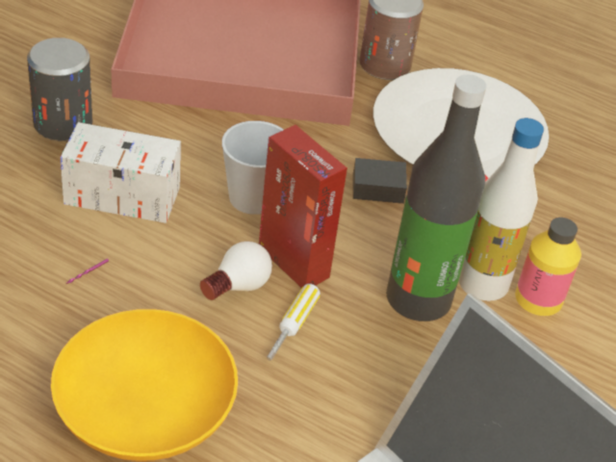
(1) Camera-to-box at (x=120, y=172) range?
(A) 65 cm
(B) 129 cm
Solution: (B) 129 cm
(2) So which is further, the point at (x=335, y=124) or the screwdriver at (x=295, y=315)?
(A) the screwdriver at (x=295, y=315)
(B) the point at (x=335, y=124)
Solution: (B) the point at (x=335, y=124)
(3) Could you check if the can at (x=390, y=38) is closer to the camera than 300 cm?
(A) Yes
(B) No
Solution: (A) Yes
(4) How far does the point at (x=279, y=10) lie from the point of view of this shot?
(A) 269 cm
(B) 104 cm
(C) 167 cm
Solution: (C) 167 cm
(5) How much distance separates the camera from the point at (x=177, y=11)?
(A) 95 cm
(B) 165 cm
Solution: (B) 165 cm
(6) What's the depth to the point at (x=43, y=387)?
(A) 205 cm
(B) 115 cm
Solution: (B) 115 cm
